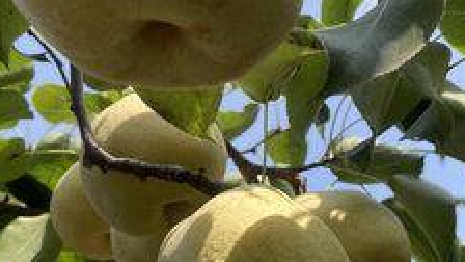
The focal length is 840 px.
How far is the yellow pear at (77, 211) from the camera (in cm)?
53.5
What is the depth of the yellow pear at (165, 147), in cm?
45.6
